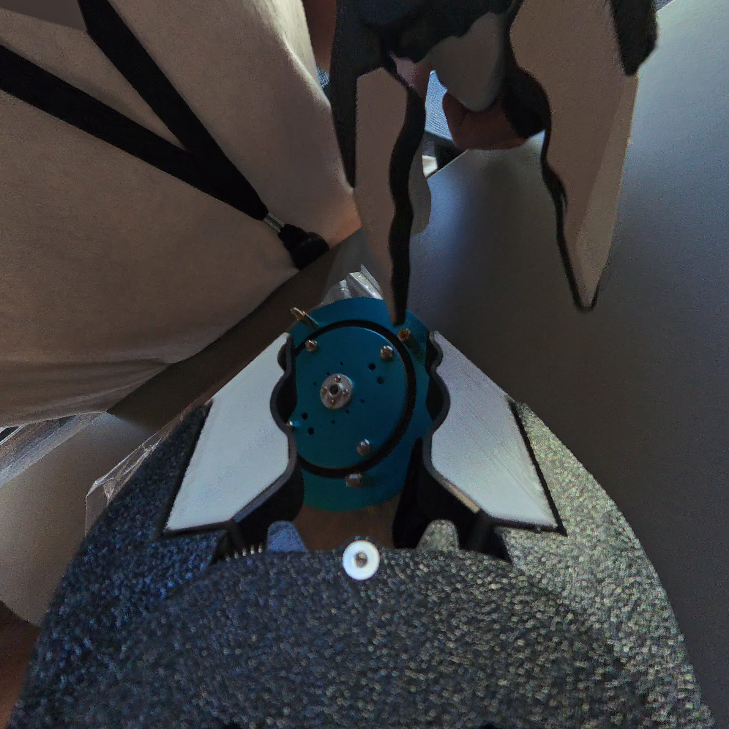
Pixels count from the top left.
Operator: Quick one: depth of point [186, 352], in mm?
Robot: 265 millimeters.
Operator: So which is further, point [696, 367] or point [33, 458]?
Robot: Point [33, 458].
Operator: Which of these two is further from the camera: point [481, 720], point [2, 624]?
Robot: Point [2, 624].
